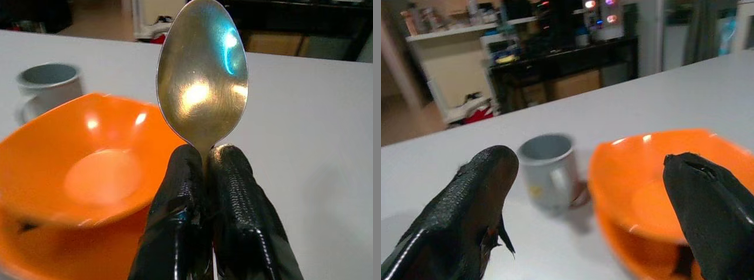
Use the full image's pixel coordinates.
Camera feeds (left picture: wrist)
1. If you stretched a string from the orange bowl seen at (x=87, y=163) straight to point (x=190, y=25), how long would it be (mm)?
Around 218 mm.
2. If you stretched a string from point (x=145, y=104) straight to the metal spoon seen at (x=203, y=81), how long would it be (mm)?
Around 188 mm.
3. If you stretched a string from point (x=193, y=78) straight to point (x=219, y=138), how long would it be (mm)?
Around 31 mm.
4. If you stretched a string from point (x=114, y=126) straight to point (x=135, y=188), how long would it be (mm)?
Around 90 mm.
